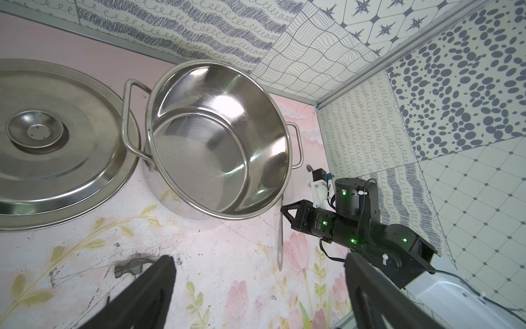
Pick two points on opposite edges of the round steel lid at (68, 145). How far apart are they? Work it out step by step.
Physical size ≈ 26.0 cm
Edges: (68, 68), (68, 220)
Size in pixels = 220 - 68 = 152 px
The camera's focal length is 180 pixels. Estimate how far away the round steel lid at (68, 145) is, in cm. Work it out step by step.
Distance = focal length · physical size / size in pixels = 180 · 26.0 / 152 = 30.8 cm
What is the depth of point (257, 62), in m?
0.568
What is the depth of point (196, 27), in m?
0.435
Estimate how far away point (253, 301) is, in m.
0.423
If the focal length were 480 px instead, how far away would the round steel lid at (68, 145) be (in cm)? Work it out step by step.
Distance = focal length · physical size / size in pixels = 480 · 26.0 / 152 = 82.1 cm
